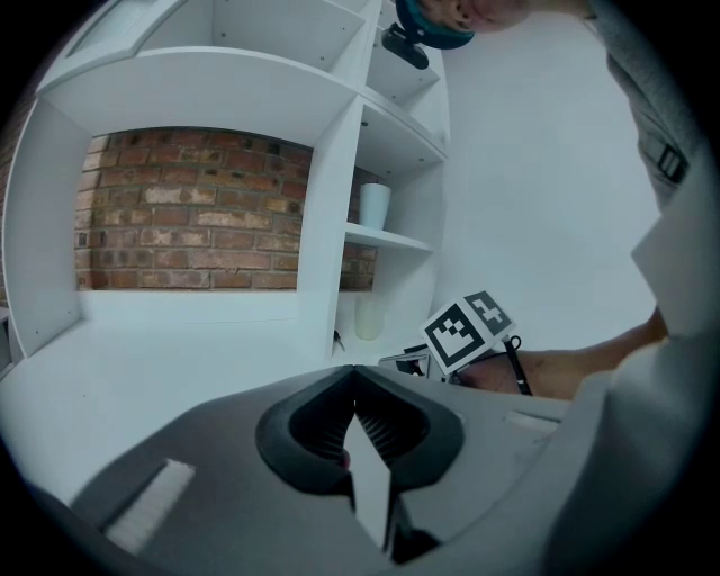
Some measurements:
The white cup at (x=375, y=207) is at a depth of 15.1 in.
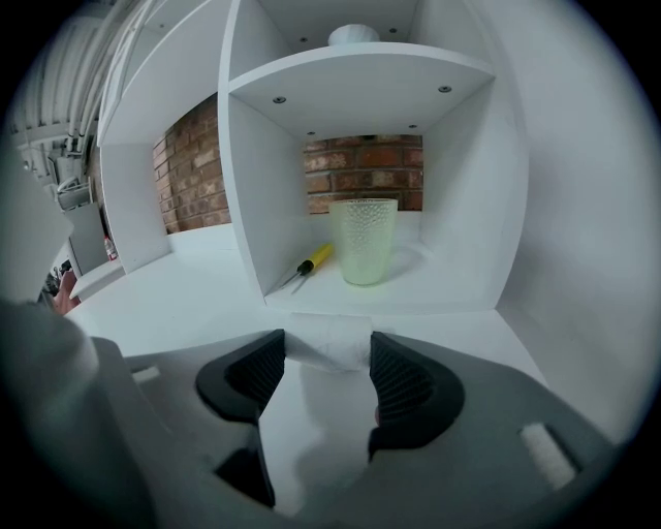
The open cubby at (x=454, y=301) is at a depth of 5.9 in.
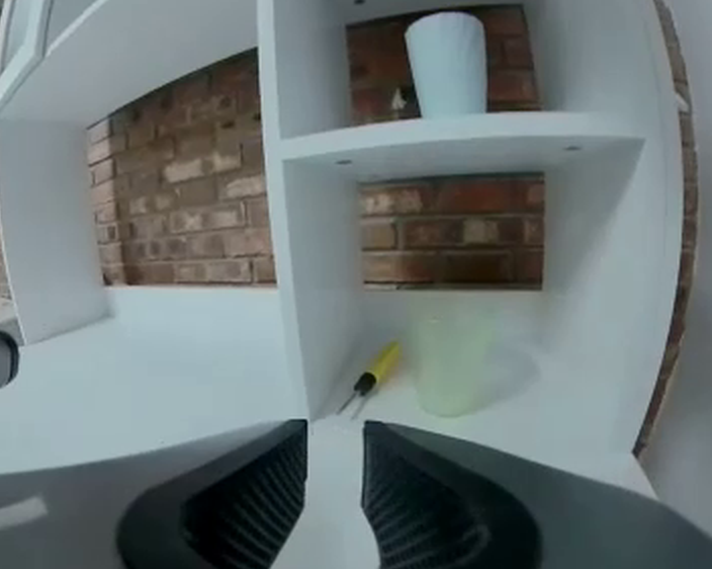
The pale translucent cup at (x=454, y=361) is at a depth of 9.8 in.
